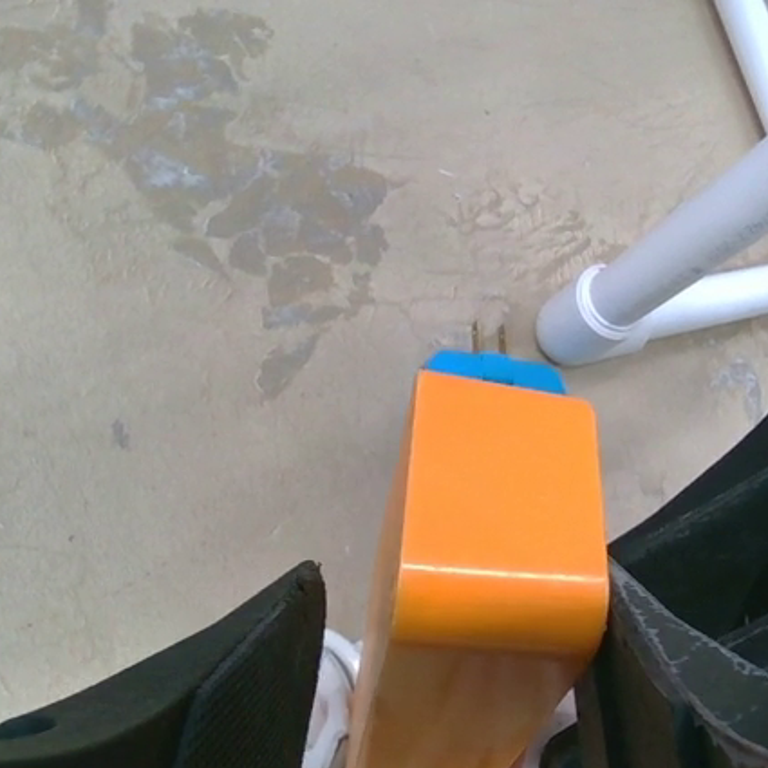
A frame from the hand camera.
How far would the fingers have to move in a straight line to touch the orange socket block located at [488, 597]?
a) 4 cm b) 2 cm c) 1 cm d) 7 cm

a) 4 cm

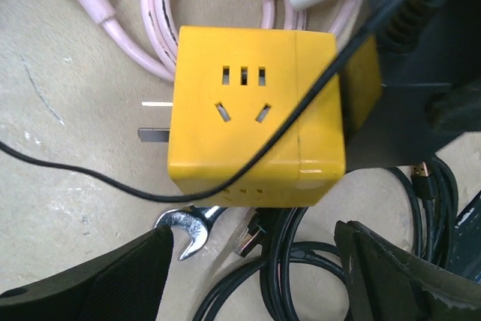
How far would the fingers have to move in a straight line to touch the yellow cube socket located at [248, 69]?
a) 7 cm b) 2 cm c) 1 cm d) 4 cm

a) 7 cm

